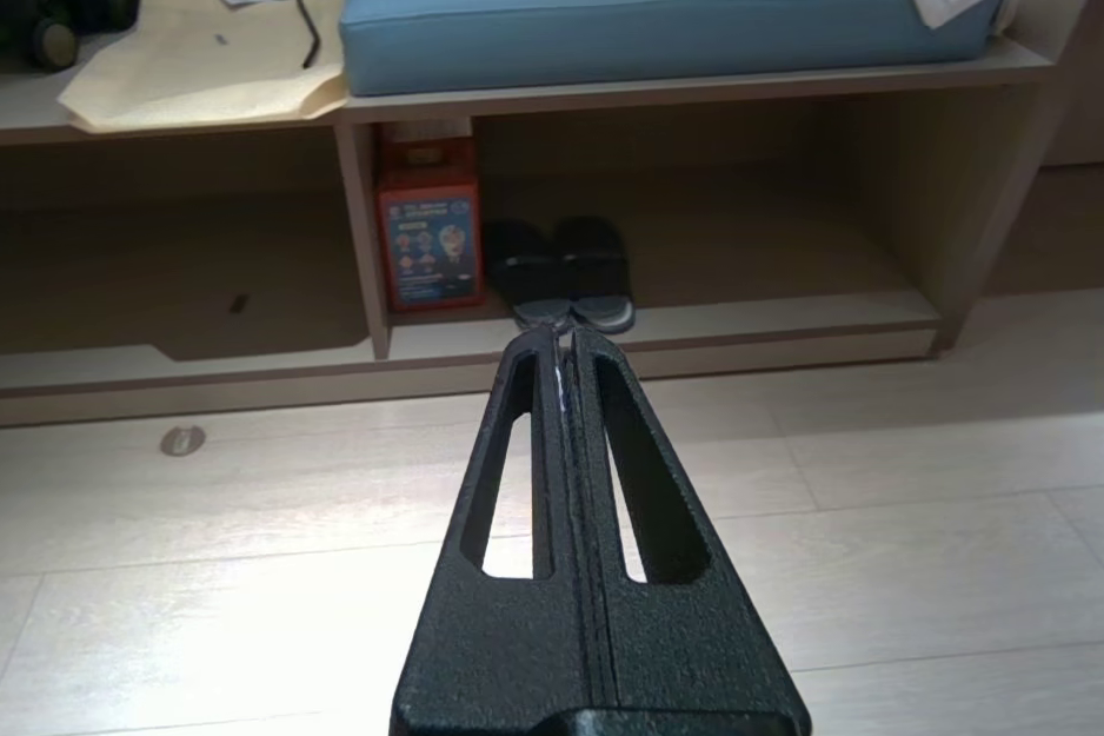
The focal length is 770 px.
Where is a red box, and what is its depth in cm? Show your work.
Position in the image: (426, 170)
Edge pixels: (424, 142), (435, 308)
Apparent size = sqrt((435 - 424)^2 + (308 - 142)^2) = 166 px
Physical size ≈ 23.0 cm
Depth = focal length * physical size / apparent size = 770 * 23.0 / 166 = 106.7 cm
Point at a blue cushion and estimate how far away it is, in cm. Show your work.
Position in the image: (469, 19)
Edge pixels: (341, 22), (991, 22)
Apparent size = 991 - 341 = 650 px
Physical size ≈ 70.1 cm
Depth = focal length * physical size / apparent size = 770 * 70.1 / 650 = 83.0 cm
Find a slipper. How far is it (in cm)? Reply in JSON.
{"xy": [589, 240], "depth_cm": 118.3}
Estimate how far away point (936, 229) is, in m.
1.07
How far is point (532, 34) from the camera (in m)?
0.80
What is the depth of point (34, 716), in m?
0.76
